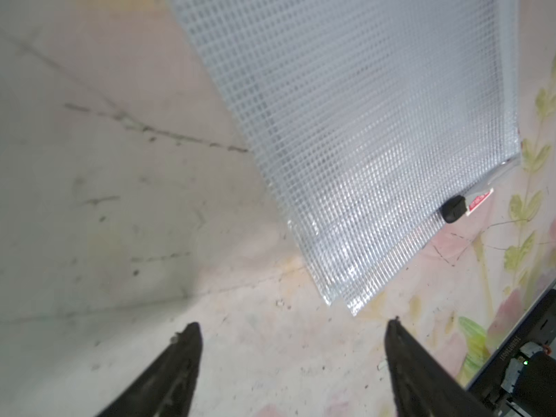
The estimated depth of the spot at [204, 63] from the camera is 3.3 inches.
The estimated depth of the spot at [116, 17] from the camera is 2.9 inches.
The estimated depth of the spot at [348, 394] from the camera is 6.7 inches.
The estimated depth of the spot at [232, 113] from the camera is 3.6 inches.
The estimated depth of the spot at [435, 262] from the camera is 6.6 inches.
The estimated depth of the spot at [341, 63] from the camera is 3.8 inches.
